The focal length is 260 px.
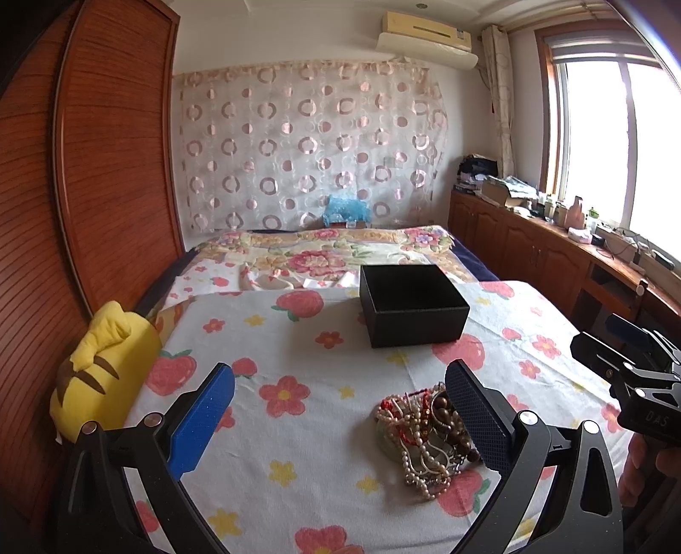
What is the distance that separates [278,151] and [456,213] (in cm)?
161.1

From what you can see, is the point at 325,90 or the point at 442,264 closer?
the point at 442,264

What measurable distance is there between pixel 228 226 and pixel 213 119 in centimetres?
94.8

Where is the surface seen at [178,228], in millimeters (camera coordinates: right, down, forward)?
(-849, -321, 1157)

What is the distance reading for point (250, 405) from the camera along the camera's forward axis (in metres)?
0.246

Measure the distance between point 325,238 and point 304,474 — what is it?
4.416 ft

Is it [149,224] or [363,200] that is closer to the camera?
[149,224]

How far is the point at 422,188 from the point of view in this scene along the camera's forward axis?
204.3 centimetres

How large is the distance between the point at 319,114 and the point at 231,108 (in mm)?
712

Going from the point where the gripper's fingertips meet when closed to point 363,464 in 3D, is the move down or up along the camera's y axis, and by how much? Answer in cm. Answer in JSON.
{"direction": "down", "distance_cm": 12.0}

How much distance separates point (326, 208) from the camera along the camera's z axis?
2132mm

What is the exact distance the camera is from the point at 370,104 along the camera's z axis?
1.712m

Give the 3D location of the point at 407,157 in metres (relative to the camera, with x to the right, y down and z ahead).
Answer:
(0.564, -1.108, 1.945)

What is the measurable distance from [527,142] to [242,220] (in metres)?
2.496

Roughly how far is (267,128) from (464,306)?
2054 mm

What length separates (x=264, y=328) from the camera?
14.16 inches

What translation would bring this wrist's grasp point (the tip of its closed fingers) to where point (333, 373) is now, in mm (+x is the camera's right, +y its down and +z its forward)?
(-7, 61, 161)

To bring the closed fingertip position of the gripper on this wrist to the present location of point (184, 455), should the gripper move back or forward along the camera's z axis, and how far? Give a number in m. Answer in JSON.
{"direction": "back", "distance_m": 0.072}

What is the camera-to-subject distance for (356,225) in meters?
1.993

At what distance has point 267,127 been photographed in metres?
1.719

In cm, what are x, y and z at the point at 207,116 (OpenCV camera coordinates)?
(-107.7, -140.5, 157.0)

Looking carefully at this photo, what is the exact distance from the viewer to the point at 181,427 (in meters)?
0.062

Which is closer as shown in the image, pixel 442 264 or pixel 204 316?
pixel 204 316

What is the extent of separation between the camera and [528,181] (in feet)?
5.135

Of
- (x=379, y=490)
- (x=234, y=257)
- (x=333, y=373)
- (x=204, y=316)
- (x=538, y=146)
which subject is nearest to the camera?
(x=379, y=490)

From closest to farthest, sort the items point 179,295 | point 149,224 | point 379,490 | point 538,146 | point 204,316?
point 379,490 < point 204,316 < point 179,295 < point 149,224 < point 538,146

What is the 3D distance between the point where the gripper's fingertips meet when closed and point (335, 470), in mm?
136
